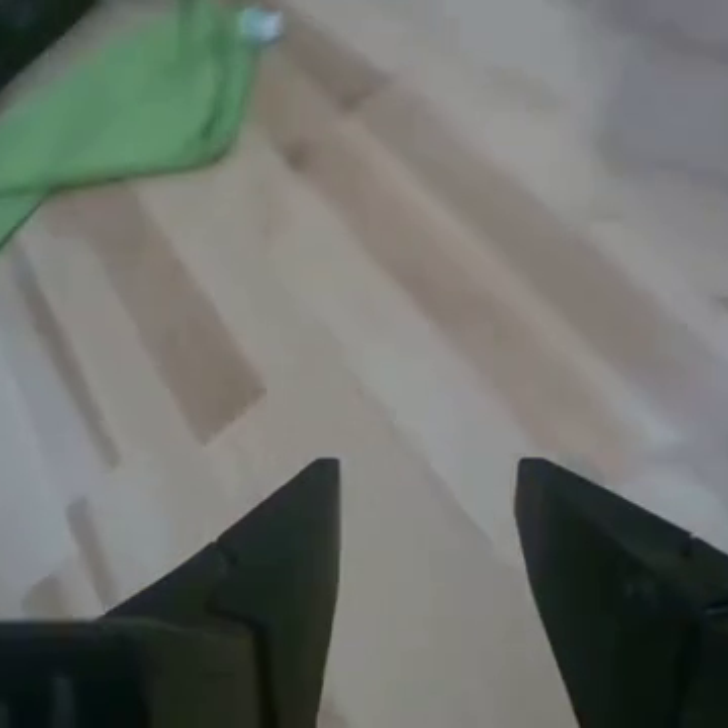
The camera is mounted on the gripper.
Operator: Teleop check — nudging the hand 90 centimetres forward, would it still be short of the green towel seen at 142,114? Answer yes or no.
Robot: no
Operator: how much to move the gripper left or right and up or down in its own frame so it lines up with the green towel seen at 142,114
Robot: It's 17.1 centimetres to the left and 6.1 centimetres up in the gripper's frame.
